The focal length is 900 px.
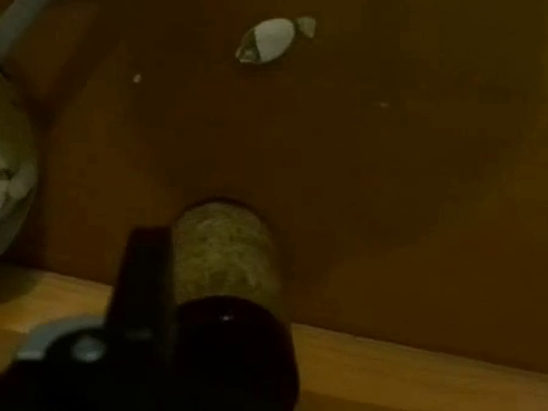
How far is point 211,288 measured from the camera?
0.285 meters

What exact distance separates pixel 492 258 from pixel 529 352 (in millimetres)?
47

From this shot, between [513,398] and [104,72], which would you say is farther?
[513,398]

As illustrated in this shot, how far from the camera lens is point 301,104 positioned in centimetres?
32.7

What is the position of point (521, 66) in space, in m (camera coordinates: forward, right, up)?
(0.326, 0.090, 0.051)

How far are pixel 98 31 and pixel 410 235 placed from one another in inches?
5.57

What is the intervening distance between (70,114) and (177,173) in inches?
1.77

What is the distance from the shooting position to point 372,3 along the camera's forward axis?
1.029 ft

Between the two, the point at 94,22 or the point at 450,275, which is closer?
the point at 94,22

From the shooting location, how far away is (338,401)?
1.064 ft

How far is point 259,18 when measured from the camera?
31.4 cm

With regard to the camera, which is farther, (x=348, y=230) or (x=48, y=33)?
(x=348, y=230)

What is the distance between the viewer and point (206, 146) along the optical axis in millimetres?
331

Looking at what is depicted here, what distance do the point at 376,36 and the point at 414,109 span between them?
32 millimetres

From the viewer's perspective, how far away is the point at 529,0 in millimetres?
316

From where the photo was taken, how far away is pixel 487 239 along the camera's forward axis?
0.353 meters

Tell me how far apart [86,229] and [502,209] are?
0.159 meters

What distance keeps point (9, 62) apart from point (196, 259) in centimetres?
9.7

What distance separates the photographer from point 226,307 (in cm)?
27.3

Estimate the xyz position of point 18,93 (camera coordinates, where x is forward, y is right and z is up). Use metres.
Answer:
(0.318, -0.092, 0.040)

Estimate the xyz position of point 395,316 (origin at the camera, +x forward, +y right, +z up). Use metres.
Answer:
(0.365, 0.049, -0.044)
